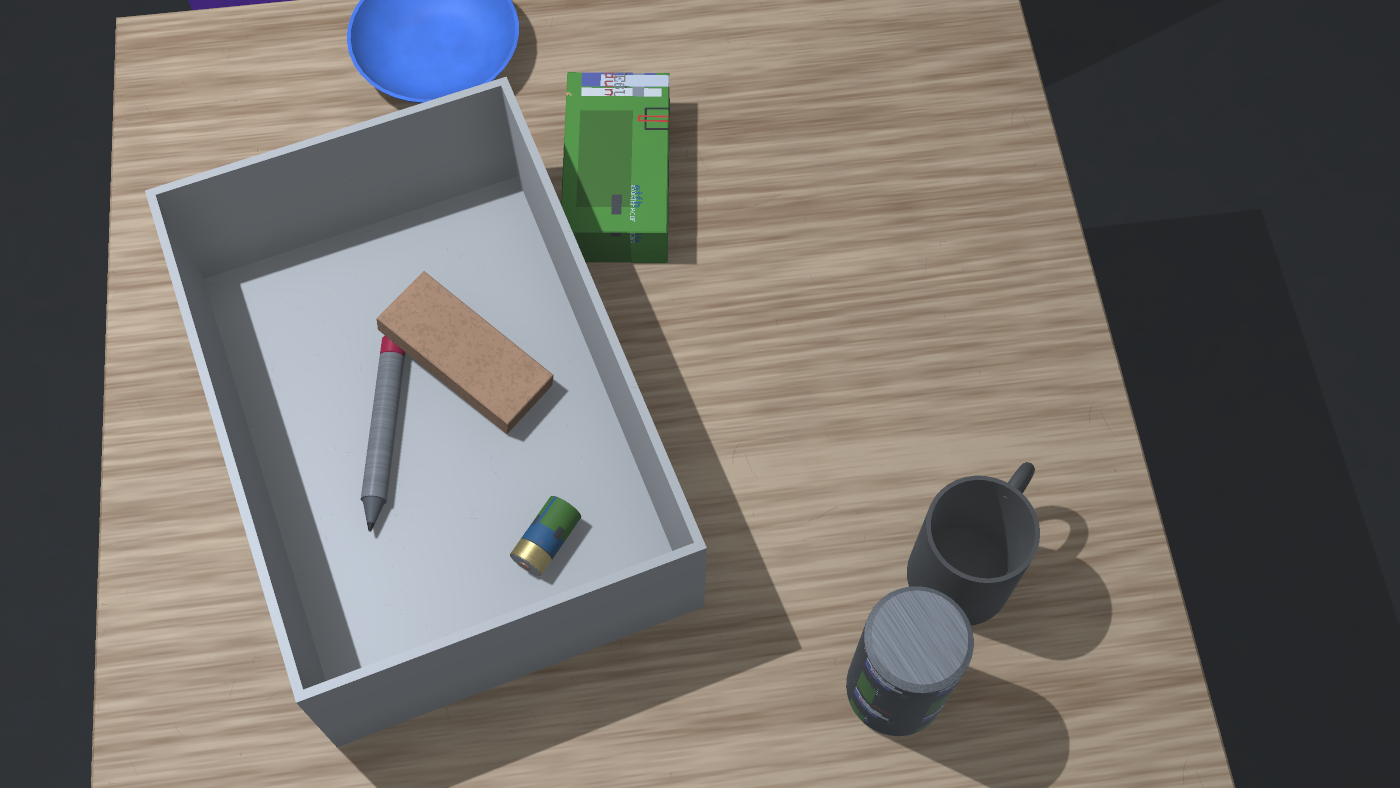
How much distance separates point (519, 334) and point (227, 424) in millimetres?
233

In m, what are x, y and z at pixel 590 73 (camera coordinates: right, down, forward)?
(-0.084, -0.247, 1.200)

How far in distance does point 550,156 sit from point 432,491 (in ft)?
0.957

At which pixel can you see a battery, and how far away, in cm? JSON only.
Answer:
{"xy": [545, 535], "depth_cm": 105.8}

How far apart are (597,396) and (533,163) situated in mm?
174

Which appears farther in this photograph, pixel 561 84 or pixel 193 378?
pixel 561 84

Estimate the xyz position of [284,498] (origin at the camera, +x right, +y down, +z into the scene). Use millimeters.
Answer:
(-292, 73, 1095)

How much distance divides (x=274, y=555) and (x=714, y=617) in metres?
0.294

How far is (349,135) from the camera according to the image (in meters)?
1.087

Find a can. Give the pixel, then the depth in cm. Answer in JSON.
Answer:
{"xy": [908, 660], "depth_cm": 92.8}

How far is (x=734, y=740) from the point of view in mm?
1029

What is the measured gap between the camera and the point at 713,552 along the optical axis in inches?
42.69

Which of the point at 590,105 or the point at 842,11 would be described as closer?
the point at 590,105

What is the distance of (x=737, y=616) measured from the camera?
106.5 cm

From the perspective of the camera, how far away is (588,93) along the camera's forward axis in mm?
1192

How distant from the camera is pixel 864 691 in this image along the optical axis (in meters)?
0.981

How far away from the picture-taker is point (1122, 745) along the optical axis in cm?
103.0

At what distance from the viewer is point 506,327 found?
115.4 centimetres

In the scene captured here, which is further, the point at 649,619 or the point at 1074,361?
the point at 1074,361
